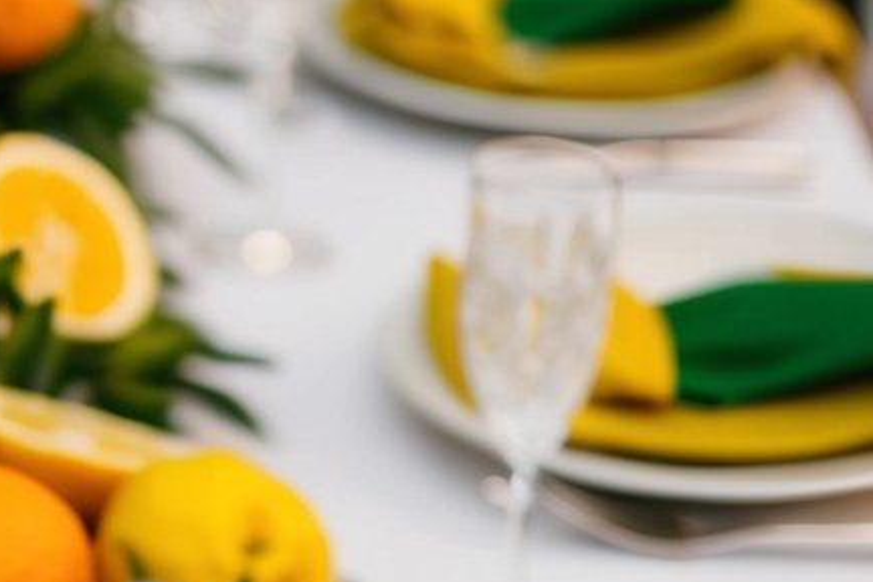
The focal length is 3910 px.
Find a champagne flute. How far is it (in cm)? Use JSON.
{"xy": [530, 374], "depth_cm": 125.6}
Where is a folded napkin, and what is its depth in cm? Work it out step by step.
Location: (580, 23)
Edge pixels: (340, 15), (857, 39)
Span in the image = √((857 − 340)² + (39 − 15)²) = 518 px
Actual span ≈ 22.3 cm
Depth = focal length × actual span ÷ span in the image = 3910 × 22.3 ÷ 518 = 168.3 cm
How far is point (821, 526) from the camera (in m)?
1.35
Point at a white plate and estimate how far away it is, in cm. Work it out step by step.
Location: (542, 108)
Edge pixels: (316, 67), (783, 102)
Span in the image = √((783 − 316)² + (102 − 67)²) = 468 px
Actual span ≈ 19.9 cm
Depth = focal length × actual span ÷ span in the image = 3910 × 19.9 ÷ 468 = 166.3 cm
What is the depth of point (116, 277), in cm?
142.1
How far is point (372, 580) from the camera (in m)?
1.34
